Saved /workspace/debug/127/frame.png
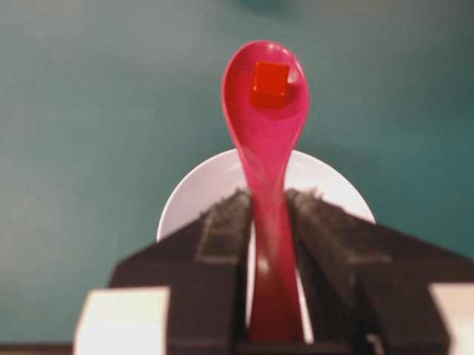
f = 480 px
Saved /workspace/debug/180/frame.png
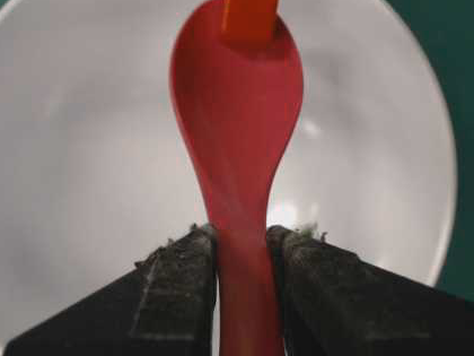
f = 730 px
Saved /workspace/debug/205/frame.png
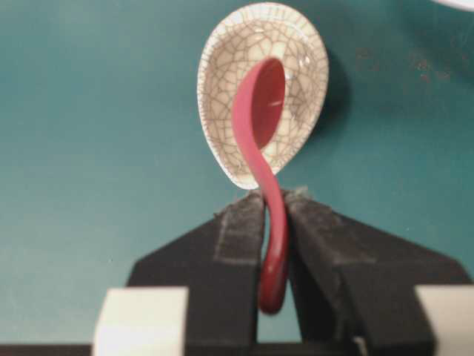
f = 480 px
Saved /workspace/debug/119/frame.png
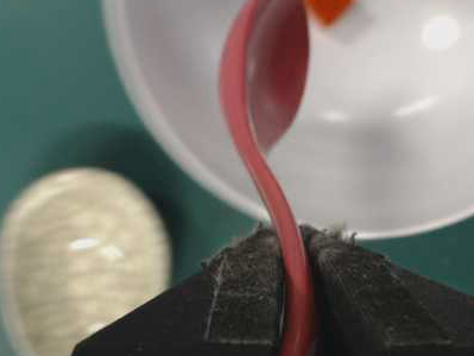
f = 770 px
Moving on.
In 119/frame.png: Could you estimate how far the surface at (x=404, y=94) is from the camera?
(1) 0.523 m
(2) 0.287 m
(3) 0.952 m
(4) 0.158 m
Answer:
2
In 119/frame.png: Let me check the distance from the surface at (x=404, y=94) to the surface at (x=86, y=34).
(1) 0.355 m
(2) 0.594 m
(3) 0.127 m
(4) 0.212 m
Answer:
3
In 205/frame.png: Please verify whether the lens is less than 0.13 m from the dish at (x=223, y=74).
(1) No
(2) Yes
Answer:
1
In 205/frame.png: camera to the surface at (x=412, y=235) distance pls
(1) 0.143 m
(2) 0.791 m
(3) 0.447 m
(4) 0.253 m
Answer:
4
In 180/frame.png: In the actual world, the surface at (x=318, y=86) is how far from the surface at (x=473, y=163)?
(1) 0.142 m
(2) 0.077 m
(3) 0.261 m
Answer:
2
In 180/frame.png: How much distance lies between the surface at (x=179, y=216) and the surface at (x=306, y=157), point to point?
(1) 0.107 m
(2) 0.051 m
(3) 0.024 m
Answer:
2
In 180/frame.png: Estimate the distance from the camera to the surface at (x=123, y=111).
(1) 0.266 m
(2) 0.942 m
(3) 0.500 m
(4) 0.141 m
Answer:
1
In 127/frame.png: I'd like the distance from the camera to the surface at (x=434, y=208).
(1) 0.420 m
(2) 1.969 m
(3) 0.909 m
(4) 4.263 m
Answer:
1
